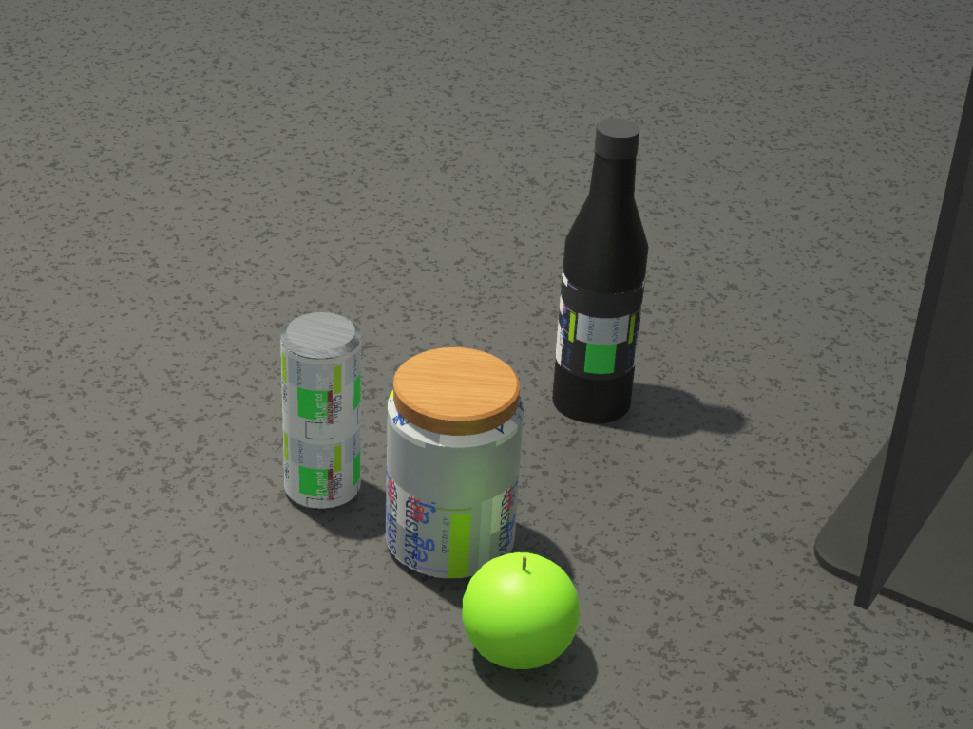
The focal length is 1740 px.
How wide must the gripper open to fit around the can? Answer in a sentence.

It's about 52 millimeters across.

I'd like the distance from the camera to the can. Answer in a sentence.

It's about 1149 millimeters away.

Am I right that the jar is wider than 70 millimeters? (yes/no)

Yes.

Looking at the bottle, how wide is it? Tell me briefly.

58 millimeters

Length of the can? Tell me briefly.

About 139 millimeters, I think.

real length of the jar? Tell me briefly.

About 152 millimeters, I think.

